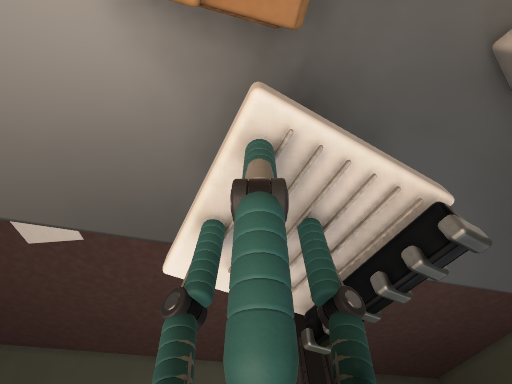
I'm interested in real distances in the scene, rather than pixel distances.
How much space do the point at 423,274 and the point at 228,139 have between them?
0.403 ft

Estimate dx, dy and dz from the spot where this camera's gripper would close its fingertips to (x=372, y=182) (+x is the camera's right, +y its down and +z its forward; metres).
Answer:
(0.059, -0.018, 0.003)

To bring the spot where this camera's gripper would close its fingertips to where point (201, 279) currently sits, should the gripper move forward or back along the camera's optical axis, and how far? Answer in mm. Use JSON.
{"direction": "back", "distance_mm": 18}

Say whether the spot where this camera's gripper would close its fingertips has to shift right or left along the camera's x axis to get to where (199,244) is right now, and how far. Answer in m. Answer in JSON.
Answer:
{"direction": "left", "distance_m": 0.032}

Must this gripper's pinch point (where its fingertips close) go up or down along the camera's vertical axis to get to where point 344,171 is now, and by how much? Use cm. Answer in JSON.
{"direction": "up", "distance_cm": 2.3}

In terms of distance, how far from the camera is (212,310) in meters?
1.775

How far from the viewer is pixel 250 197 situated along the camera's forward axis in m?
0.069

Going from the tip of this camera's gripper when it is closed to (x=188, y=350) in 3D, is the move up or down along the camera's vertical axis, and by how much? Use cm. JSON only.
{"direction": "down", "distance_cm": 4.5}

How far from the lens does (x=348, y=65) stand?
22.3cm

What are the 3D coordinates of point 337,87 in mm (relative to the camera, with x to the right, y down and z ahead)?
(74, -95, 233)

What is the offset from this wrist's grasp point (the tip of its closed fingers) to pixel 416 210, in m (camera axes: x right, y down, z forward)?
(0.089, -0.003, 0.014)

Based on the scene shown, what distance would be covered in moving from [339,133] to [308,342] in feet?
0.480

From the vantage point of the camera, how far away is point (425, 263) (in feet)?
0.428

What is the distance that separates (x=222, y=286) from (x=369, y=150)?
0.437ft

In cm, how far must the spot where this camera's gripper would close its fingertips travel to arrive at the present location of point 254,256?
7.7

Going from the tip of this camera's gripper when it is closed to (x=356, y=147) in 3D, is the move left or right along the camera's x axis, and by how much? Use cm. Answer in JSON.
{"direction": "right", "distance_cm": 4.6}

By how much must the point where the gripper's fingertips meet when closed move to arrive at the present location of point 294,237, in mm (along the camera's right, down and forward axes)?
(21, 15, 25)

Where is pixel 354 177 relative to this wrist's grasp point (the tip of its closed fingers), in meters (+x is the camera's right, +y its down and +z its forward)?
(0.049, -0.021, 0.001)

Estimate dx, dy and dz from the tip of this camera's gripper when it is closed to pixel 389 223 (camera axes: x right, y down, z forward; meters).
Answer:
(0.076, 0.005, 0.019)

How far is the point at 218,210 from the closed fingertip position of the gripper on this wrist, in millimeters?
27
